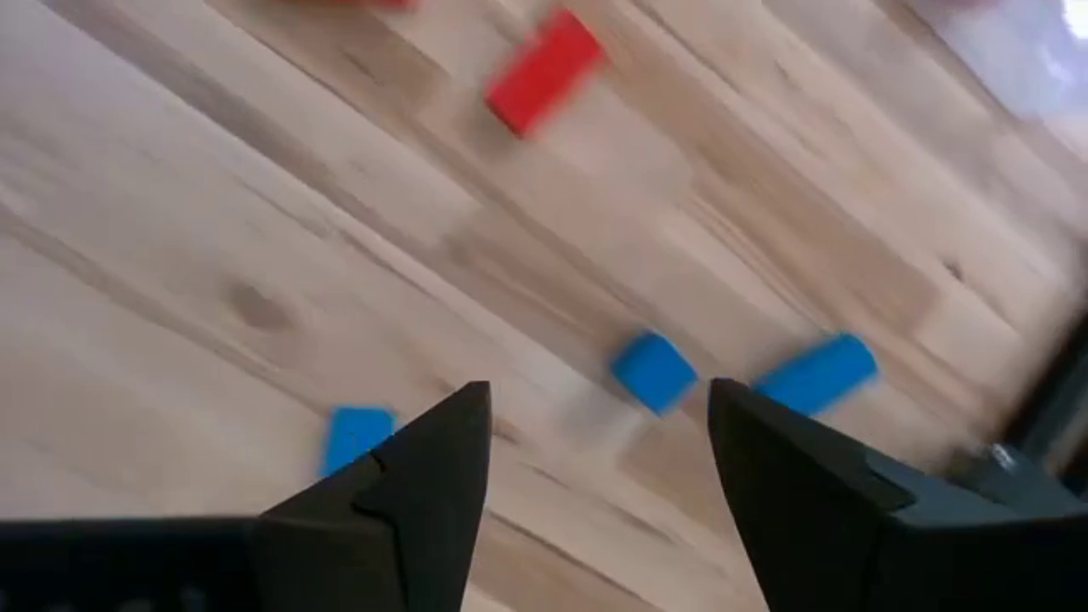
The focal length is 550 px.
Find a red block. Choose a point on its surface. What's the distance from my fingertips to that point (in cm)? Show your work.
Where the fingertips would meet: pixel (607, 400), depth ~ 10.9 cm
Red block: pixel (546, 73), depth ~ 27.1 cm
Forward = object depth - fingertip depth = 27.1 - 10.9 = 16.2 cm
Right of the fingertips ~ -1.5 cm
Down from the fingertips ~ -13.3 cm
Total distance = sqrt(forward**2 + right**2 + down**2) = sqrt(16.2**2 + (-1.5)**2 + (-13.3)**2) = 21.0 cm
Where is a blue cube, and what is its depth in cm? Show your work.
Location: (651, 368)
Edges: (629, 346), (681, 398)
Span in pixels = sqrt((681 - 629)**2 + (398 - 346)**2) = 74 px
Physical span ~ 3.9 cm
Depth = focal length * physical span / span in pixels = 550 * 3.9 / 74 = 29.0 cm
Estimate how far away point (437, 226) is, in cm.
28.4
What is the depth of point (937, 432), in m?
0.335
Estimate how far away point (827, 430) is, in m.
0.082
